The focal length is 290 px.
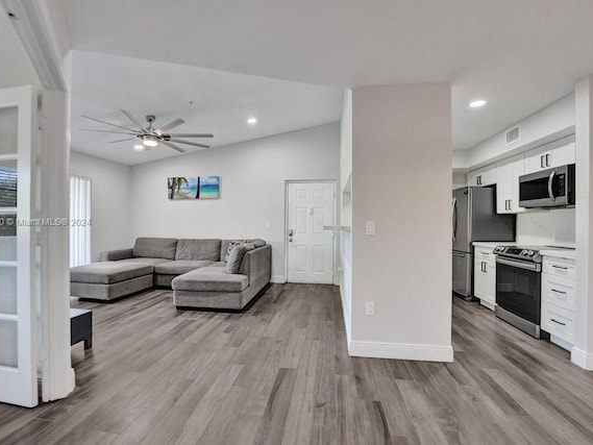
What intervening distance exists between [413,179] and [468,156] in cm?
300

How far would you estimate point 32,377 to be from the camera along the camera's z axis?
1721mm

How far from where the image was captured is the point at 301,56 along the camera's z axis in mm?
2174

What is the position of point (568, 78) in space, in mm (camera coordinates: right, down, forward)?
(2300, -1218, 2489)

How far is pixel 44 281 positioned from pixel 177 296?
2.14 metres

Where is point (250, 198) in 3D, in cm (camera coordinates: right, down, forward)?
(-94, -49, 578)

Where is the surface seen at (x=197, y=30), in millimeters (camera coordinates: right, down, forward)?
(-656, -1265, 1869)

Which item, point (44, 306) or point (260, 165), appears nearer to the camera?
point (44, 306)

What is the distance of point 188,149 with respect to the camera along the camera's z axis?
5.82 meters

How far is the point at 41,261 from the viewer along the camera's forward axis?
1.76 m

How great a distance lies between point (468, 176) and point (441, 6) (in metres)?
4.24

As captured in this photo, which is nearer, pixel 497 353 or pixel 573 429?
pixel 573 429

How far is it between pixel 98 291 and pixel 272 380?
11.0 feet

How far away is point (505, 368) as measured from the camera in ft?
7.76

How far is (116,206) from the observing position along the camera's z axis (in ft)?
19.5

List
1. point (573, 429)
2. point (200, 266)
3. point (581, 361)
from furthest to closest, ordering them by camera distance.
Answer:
point (200, 266) → point (581, 361) → point (573, 429)

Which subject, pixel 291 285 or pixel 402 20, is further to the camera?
pixel 291 285

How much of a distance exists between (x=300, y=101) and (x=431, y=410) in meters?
3.80

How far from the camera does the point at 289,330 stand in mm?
3114

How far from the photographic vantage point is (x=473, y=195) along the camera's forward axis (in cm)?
429

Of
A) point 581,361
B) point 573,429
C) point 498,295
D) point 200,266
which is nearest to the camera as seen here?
point 573,429

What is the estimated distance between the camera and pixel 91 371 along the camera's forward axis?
85.7 inches

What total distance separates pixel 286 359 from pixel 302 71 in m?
2.44
